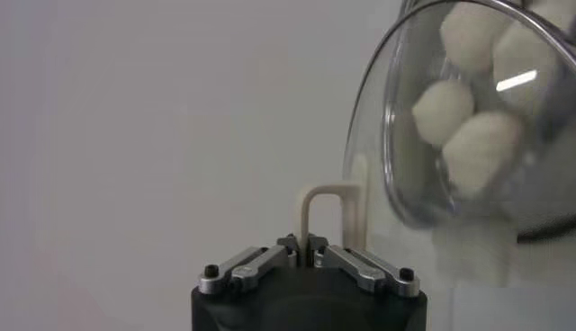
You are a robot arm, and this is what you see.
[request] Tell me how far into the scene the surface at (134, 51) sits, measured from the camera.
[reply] 0.608 m
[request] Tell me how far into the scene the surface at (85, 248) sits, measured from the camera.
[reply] 0.581 m
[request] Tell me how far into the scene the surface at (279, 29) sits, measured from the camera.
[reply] 0.594 m
